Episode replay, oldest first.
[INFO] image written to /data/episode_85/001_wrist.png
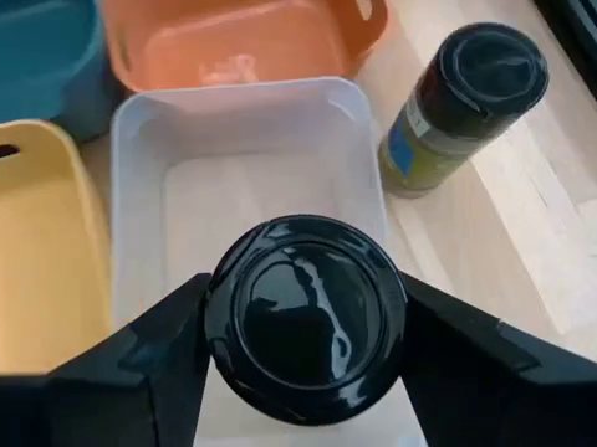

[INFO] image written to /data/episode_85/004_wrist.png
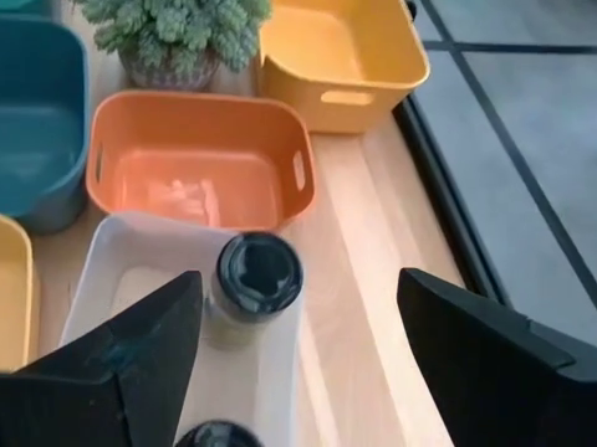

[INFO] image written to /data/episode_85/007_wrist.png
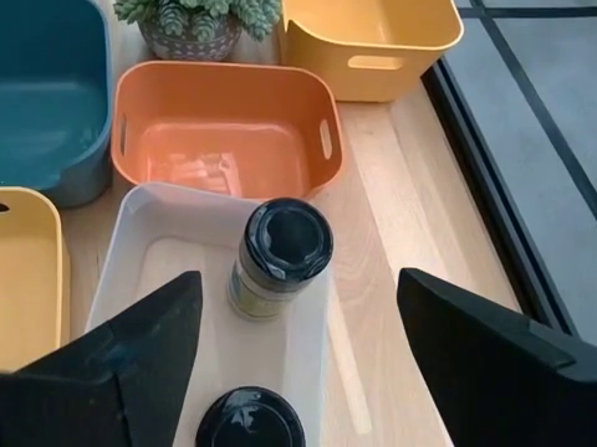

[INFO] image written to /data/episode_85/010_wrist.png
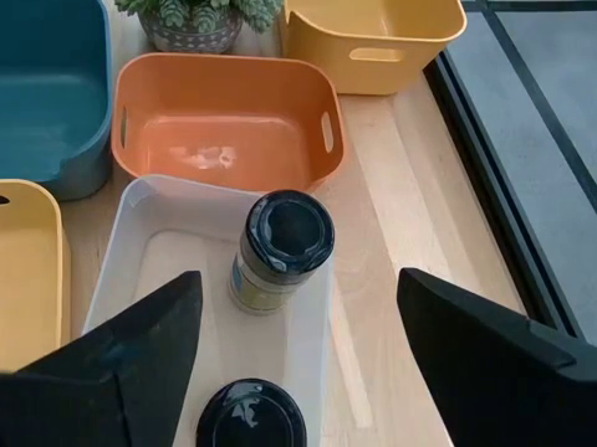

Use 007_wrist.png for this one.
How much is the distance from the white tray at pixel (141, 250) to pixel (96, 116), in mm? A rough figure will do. Looks like 125 mm.
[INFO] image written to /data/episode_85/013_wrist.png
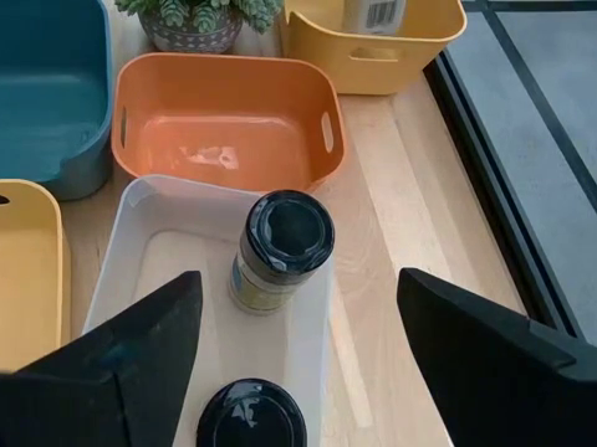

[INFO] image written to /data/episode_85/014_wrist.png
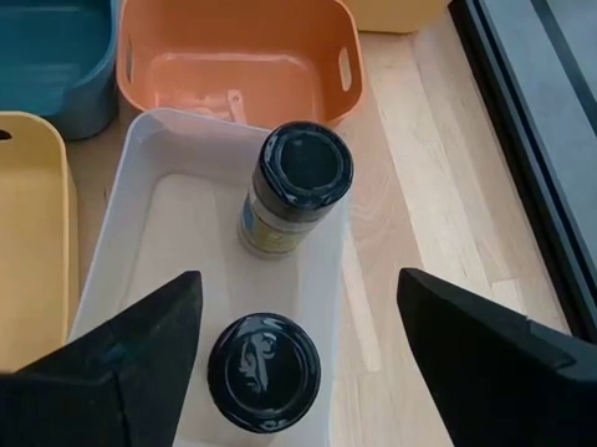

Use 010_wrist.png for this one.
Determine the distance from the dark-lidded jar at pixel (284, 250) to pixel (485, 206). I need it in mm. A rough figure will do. It comes to 241 mm.
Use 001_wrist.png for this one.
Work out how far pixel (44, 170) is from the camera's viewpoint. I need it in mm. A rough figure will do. 226 mm from the camera.
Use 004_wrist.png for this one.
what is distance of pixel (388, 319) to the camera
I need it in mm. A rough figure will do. Approximately 330 mm.
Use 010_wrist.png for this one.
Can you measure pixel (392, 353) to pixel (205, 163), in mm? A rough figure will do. Around 201 mm, point to point.
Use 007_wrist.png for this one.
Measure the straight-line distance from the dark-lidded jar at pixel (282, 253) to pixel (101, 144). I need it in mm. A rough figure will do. Around 127 mm, point to point.
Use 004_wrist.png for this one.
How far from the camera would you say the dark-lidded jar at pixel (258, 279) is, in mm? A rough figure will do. Estimated at 199 mm.
